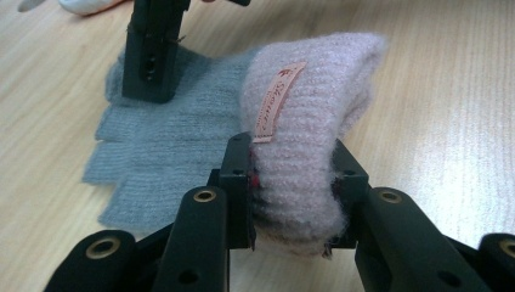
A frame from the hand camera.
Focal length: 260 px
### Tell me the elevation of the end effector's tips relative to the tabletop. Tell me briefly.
The tips are 2.2cm up.

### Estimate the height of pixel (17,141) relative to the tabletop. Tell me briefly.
Its height is 0.0cm.

